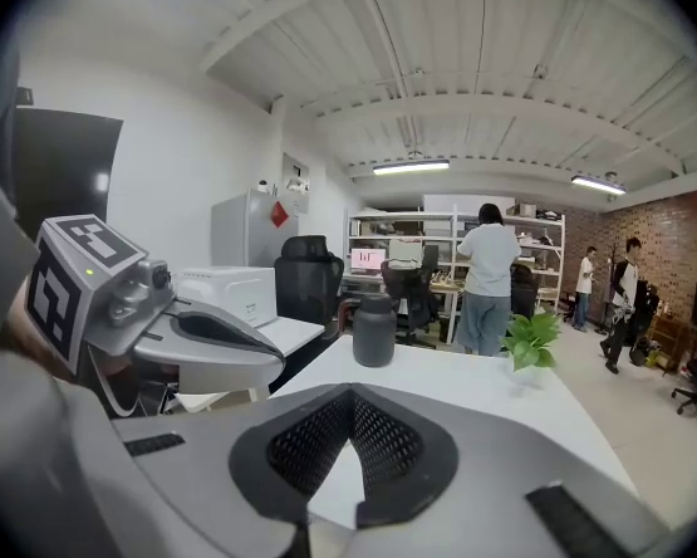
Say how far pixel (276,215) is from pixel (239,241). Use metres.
I get 0.33 metres.
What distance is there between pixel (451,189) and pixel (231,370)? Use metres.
Just about 4.13 metres.
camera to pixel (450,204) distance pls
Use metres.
Depth: 3.65 metres.
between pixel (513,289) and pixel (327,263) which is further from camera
It would be pixel (513,289).
